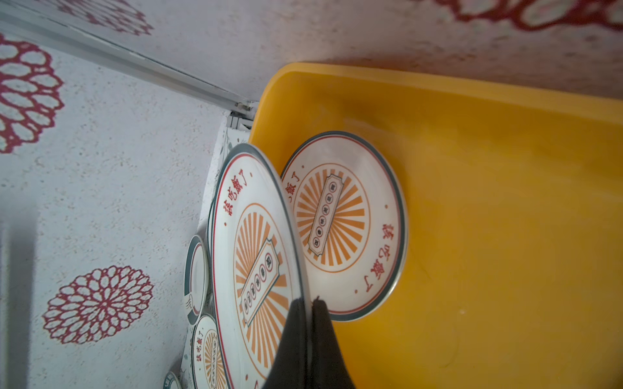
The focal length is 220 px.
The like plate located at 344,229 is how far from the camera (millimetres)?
roughly 219 mm
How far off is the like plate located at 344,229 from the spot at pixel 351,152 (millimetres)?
roughly 71 mm
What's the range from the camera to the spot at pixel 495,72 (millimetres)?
roughly 128 mm
